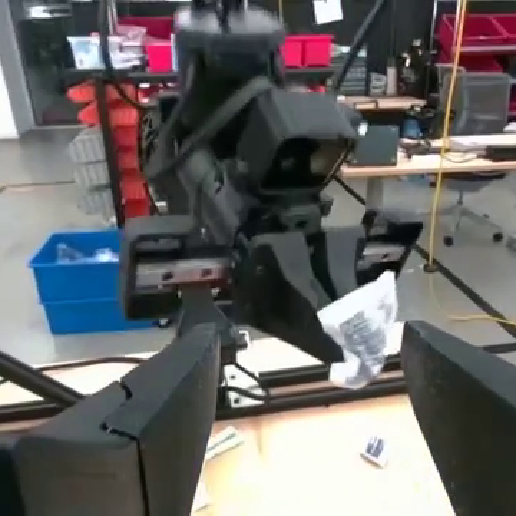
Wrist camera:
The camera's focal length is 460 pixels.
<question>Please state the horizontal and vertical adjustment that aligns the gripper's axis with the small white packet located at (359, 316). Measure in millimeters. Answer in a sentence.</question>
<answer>To center the small white packet located at (359, 316) on the tool axis, the gripper moves 30 mm to the right and 36 mm down.</answer>
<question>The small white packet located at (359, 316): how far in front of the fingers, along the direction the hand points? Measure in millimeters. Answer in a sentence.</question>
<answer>Projected onto the approach axis, the distance from the fingertips to the small white packet located at (359, 316) comes to 82 mm.</answer>
